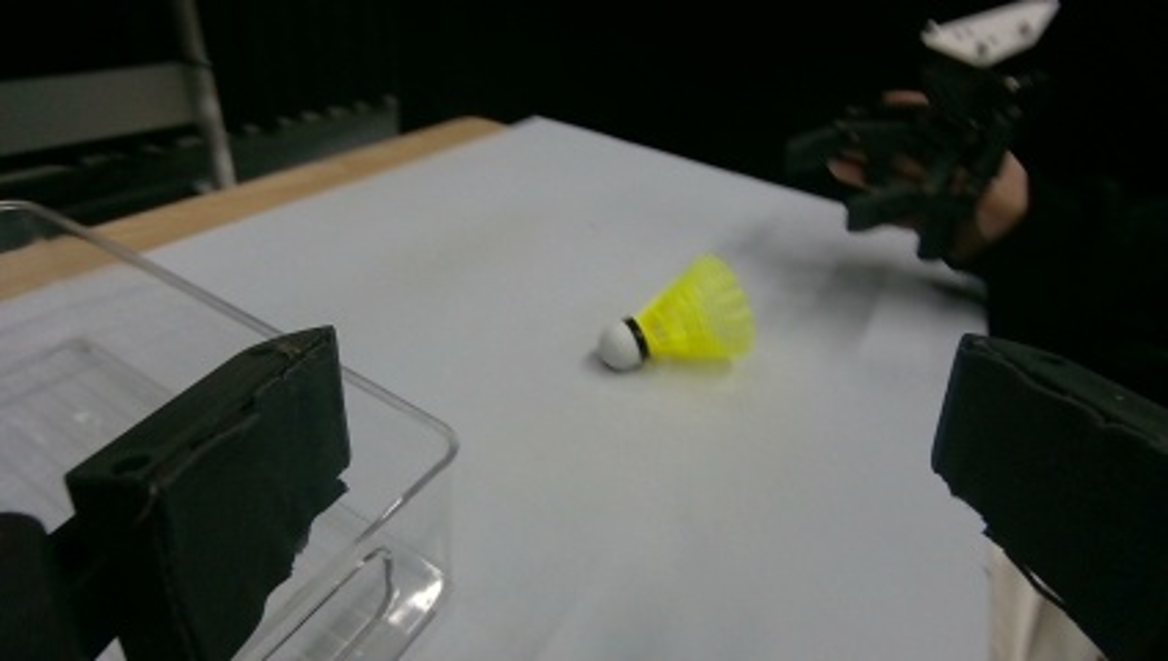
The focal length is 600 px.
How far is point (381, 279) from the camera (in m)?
0.39
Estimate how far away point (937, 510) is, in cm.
28.8
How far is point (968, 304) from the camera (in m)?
0.47
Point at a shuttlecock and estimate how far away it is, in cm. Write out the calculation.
Pixel: (681, 323)
Edges: (640, 368), (743, 290)
Span in pixels = √((743 − 640)² + (368 − 290)²) = 129 px
True span ≈ 7.5 cm
Depth = focal length × true span / span in pixels = 600 × 7.5 / 129 = 34.9 cm
